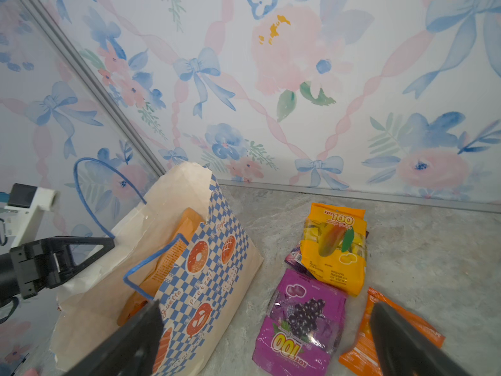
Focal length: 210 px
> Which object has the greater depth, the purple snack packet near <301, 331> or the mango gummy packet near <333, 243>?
the mango gummy packet
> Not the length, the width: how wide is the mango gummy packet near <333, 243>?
0.139 metres
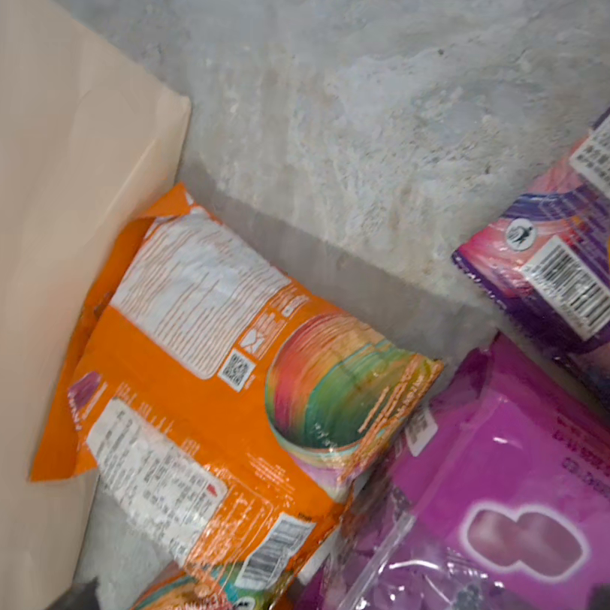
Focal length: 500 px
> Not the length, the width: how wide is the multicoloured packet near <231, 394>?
0.134 metres
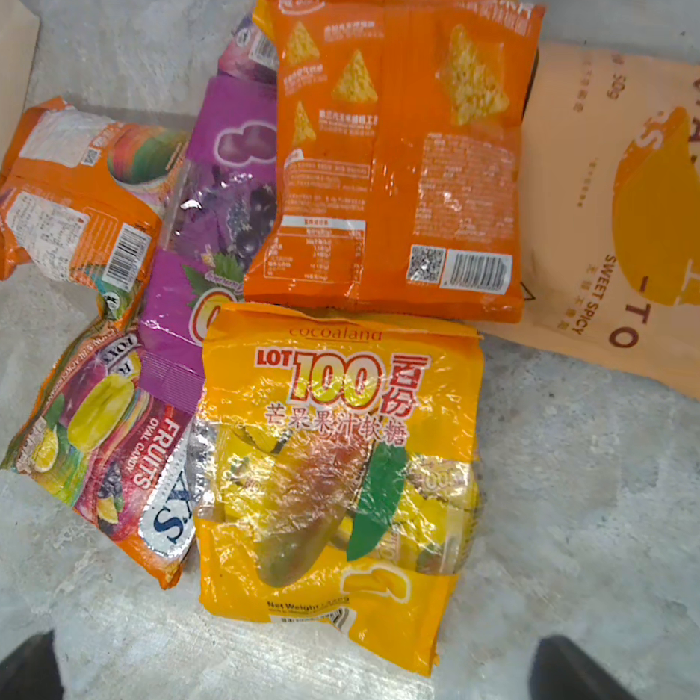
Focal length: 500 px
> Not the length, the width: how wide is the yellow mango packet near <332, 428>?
0.145 metres
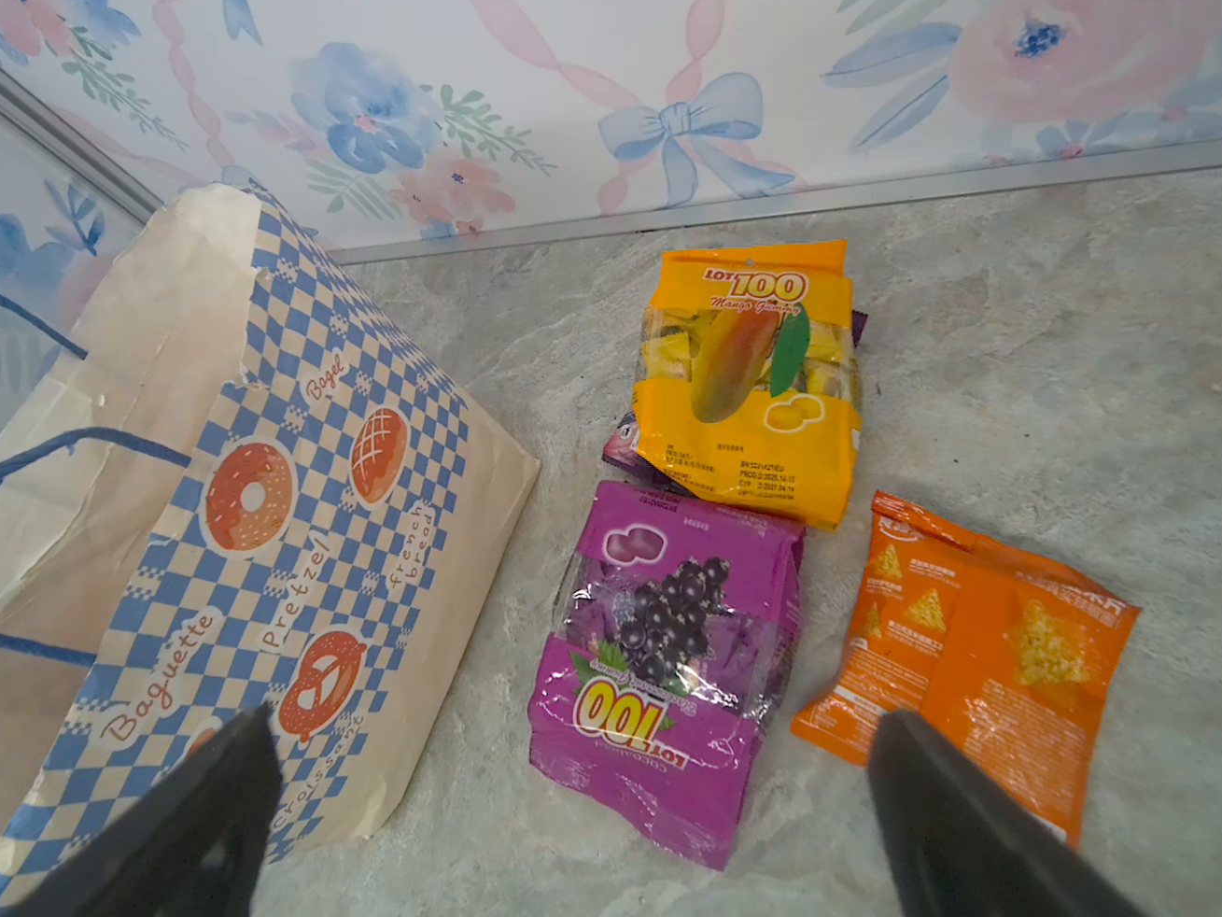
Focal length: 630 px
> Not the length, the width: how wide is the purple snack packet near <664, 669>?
0.135 metres
